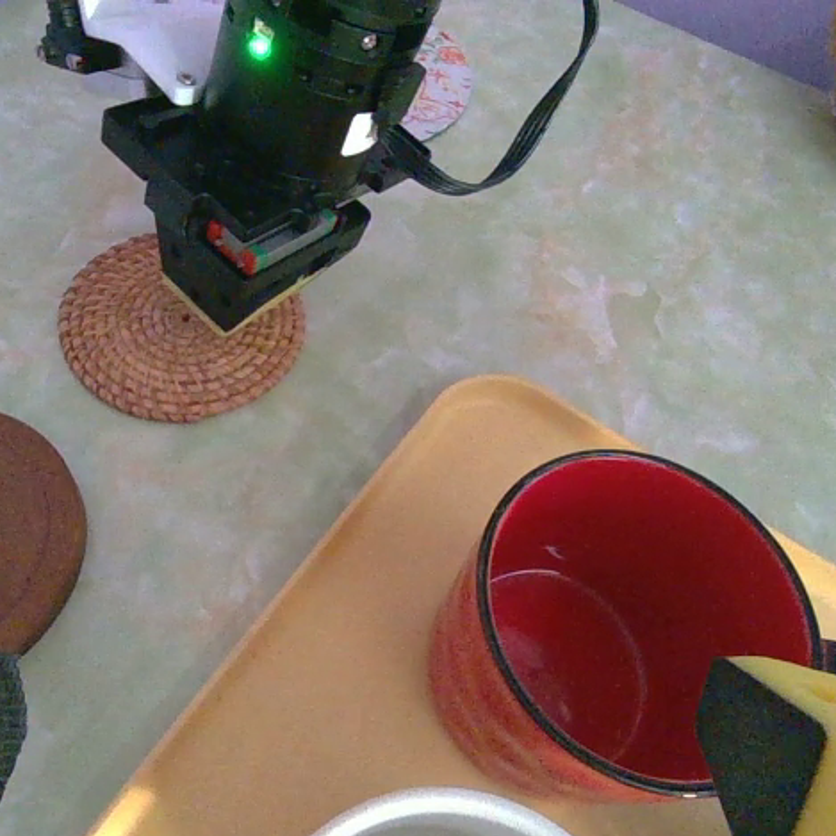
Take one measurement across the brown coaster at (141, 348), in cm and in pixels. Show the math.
True size ≈ 10.4 cm
Opposite edges: (67, 294), (278, 381)
Size in pixels = √((278 - 67)² + (381 - 294)²) = 228 px
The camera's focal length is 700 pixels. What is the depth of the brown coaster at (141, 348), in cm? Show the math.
Depth = focal length · true size / size in pixels = 700 · 10.4 / 228 = 31.9 cm
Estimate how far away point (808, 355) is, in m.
0.347
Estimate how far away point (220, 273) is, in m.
0.220
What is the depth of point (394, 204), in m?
0.371
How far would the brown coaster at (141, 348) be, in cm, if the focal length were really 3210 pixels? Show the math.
Depth = focal length · true size / size in pixels = 3210 · 10.4 / 228 = 146.4 cm
